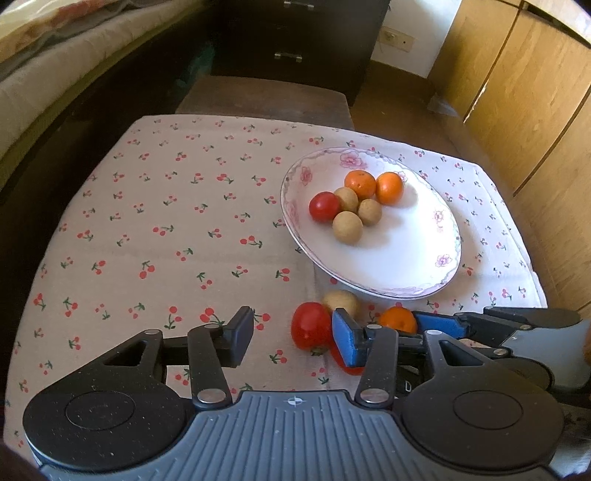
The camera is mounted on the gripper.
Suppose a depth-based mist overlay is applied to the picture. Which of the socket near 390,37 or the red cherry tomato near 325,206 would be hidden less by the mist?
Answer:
The red cherry tomato.
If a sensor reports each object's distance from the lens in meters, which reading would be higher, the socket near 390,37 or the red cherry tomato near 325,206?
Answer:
The socket.
